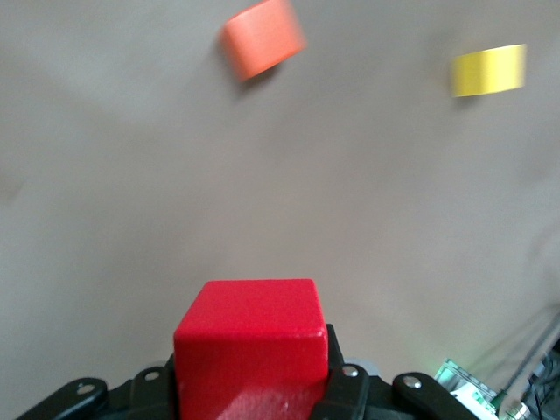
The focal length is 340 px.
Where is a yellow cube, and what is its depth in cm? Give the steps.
Pixel: (489, 70)
Opposite edges: (485, 50), (493, 92)
Size in the image = sqrt((493 - 485)^2 + (92 - 50)^2) = 43 px
Real size: about 5.0 cm
Depth = focal length * real size / size in the image = 340 * 5.0 / 43 = 39.5 cm
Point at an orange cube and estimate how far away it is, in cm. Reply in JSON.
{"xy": [262, 38], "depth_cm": 30.0}
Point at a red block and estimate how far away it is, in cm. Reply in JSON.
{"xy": [251, 346], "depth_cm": 10.8}
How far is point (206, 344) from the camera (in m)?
0.109
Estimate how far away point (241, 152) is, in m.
0.360
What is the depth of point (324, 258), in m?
0.430
